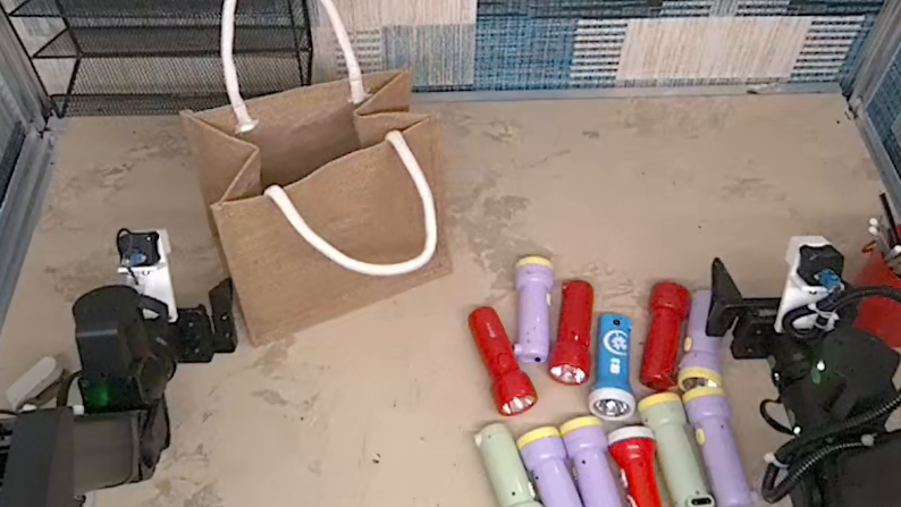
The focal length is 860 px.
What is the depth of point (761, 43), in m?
1.219
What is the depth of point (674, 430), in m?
0.883
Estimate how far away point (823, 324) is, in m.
0.778
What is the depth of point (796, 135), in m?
1.188
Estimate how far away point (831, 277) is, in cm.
75.7
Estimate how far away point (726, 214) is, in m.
1.106
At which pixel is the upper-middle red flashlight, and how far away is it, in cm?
(570, 364), 94.3 cm
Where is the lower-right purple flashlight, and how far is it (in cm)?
(586, 440), 87.3 cm
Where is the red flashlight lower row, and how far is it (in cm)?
(633, 448), 87.1 cm
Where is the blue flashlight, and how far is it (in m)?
(613, 400), 0.912 m
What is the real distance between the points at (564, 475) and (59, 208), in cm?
71.7
